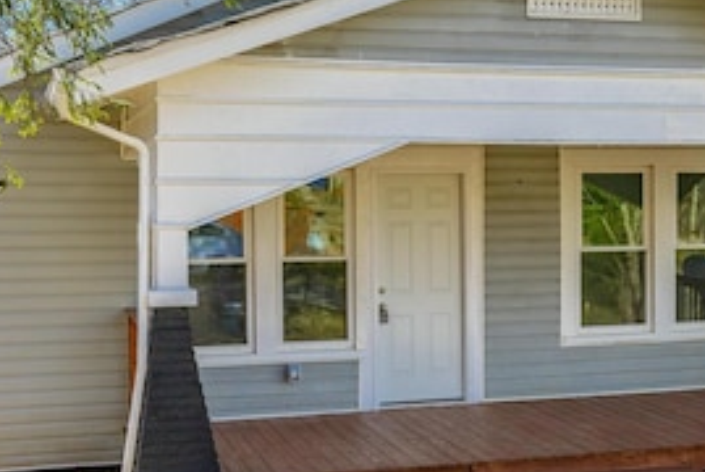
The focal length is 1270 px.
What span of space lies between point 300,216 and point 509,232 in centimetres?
166

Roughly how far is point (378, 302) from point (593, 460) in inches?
88.8

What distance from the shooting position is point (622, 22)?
830 centimetres

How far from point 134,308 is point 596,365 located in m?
3.66

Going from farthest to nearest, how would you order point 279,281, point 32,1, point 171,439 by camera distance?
point 279,281
point 171,439
point 32,1

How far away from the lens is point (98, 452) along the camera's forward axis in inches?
372

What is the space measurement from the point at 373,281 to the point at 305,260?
54 centimetres

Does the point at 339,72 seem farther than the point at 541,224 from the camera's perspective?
No

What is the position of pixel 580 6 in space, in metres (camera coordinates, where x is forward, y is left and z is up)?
(8.24, -1.50, 1.51)

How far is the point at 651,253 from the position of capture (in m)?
10.3

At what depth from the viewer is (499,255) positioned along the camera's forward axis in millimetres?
9964

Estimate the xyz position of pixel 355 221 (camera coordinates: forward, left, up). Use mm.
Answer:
(9677, -26, 111)

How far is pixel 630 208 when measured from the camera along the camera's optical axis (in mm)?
10303

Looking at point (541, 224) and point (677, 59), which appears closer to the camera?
point (677, 59)

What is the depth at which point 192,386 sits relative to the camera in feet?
24.7

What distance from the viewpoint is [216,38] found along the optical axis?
7244 mm

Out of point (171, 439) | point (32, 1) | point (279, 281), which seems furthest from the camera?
point (279, 281)

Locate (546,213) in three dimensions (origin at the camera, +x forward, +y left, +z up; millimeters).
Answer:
(10049, -1546, 177)

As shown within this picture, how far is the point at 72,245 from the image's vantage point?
30.4 ft

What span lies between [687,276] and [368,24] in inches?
160

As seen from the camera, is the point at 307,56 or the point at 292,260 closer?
the point at 307,56

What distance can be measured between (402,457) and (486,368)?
2.03m

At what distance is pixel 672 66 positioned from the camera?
8344mm
